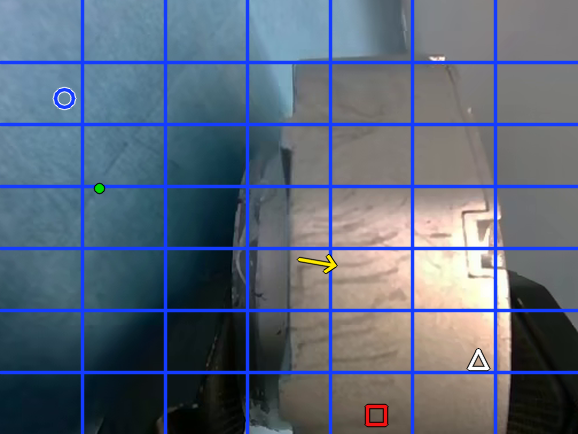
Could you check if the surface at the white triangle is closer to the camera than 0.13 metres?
Yes.
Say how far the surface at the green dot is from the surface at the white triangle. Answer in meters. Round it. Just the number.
0.07
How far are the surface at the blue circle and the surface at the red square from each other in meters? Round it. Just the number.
0.07
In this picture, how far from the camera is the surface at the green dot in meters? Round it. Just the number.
0.08
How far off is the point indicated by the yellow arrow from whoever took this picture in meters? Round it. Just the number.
0.06
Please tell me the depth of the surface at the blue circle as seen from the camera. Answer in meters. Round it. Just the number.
0.07
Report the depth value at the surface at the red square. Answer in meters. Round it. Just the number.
0.06
